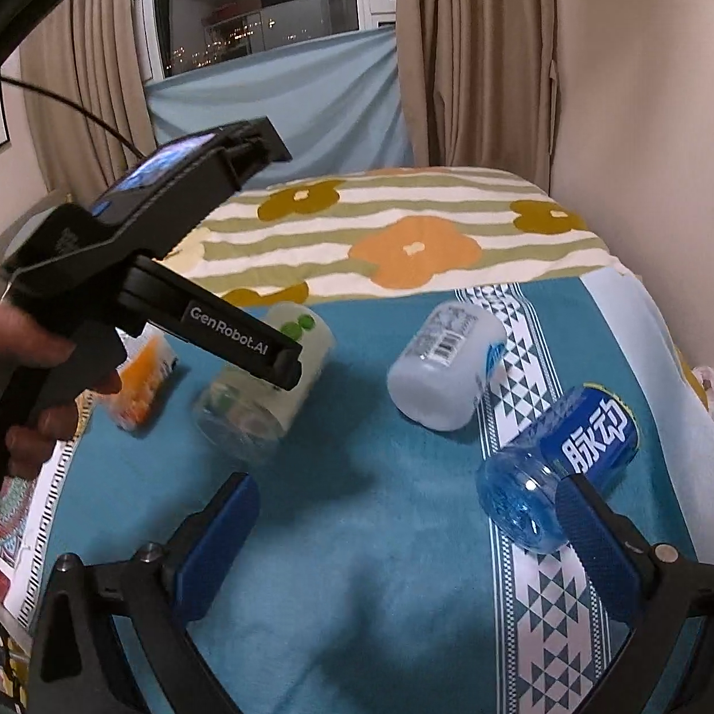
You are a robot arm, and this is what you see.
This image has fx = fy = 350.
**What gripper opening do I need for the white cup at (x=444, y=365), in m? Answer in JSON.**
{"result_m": 0.057}

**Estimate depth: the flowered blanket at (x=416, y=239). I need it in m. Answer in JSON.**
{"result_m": 0.748}

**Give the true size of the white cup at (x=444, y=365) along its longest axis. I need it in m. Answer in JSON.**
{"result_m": 0.091}

